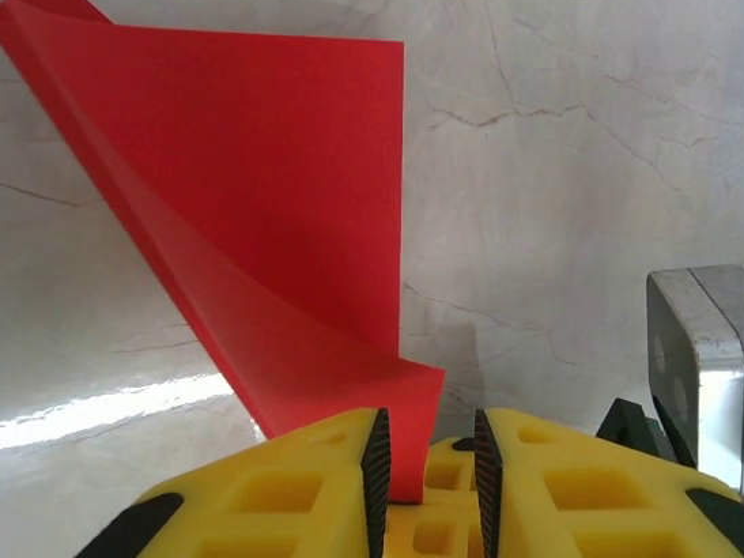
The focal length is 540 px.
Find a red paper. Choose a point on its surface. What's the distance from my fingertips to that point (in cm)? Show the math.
Where the fingertips would meet: pixel (432, 435), depth: about 9.3 cm
Red paper: pixel (242, 153), depth: about 11.5 cm
Ahead = object depth - fingertip depth = 11.5 - 9.3 = 2.2 cm
Right of the fingertips: about -4.1 cm
Down from the fingertips: about -5.2 cm
Straight-line distance = sqrt(ahead^2 + right^2 + down^2) = sqrt(2.2^2 + (-4.1)^2 + (-5.2)^2) = 7.0 cm
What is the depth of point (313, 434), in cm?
7.8
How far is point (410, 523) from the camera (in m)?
0.137
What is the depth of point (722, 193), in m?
0.285
